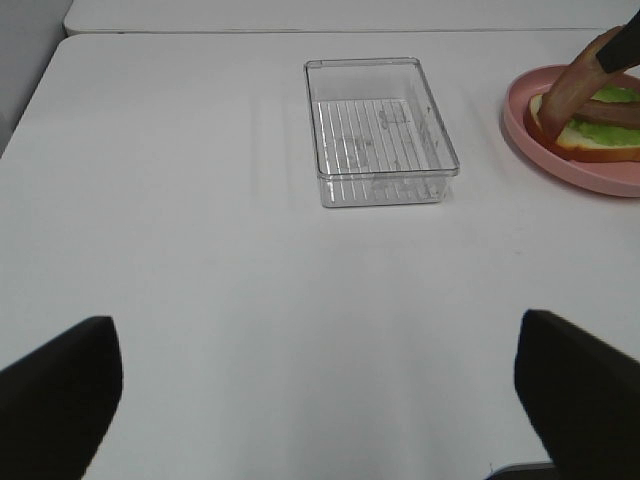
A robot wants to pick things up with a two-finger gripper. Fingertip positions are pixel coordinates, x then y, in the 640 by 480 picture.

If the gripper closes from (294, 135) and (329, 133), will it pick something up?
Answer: Yes

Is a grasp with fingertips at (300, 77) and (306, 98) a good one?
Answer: No

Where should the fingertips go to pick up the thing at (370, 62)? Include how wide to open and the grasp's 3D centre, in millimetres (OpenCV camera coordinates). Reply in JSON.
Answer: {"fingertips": [[409, 145], [459, 142]], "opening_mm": 55, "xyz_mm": [123, -78, 522]}

